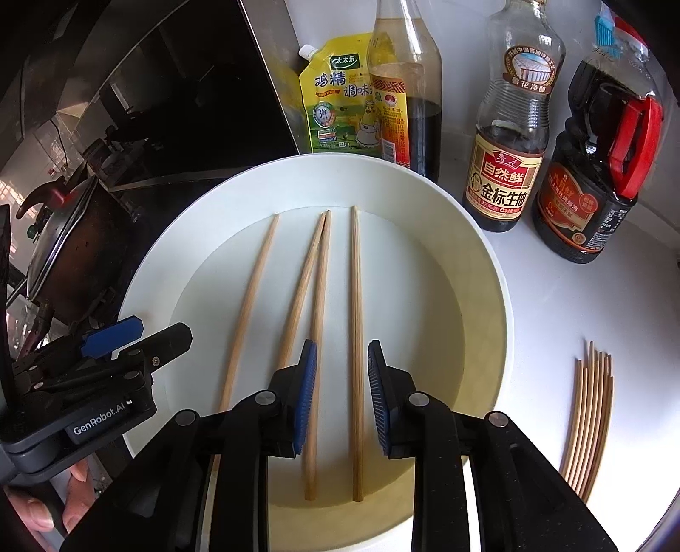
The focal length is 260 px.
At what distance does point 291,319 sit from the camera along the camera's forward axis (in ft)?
0.631

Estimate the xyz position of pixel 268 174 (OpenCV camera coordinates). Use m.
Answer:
(-0.067, -0.107, 0.219)

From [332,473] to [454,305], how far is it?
0.145 m

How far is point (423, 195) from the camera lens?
0.566 feet

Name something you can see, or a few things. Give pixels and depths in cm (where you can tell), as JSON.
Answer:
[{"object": "counter", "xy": [595, 306]}, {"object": "white plate", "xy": [480, 272], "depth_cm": 14.0}]

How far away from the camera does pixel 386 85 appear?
0.531ft

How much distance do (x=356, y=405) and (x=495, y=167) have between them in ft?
0.685

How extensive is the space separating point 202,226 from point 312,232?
0.112 metres

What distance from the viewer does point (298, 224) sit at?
9.58 inches

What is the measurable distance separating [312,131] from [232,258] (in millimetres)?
209

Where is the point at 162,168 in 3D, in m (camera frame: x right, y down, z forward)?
(-0.392, -0.264, 0.426)

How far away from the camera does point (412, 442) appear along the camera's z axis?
65mm

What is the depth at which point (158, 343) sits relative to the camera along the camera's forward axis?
0.115 m

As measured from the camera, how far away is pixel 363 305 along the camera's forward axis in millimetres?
193

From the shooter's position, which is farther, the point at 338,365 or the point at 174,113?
the point at 174,113

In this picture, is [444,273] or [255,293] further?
[255,293]

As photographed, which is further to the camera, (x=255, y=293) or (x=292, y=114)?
(x=292, y=114)

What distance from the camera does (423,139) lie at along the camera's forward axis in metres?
0.204
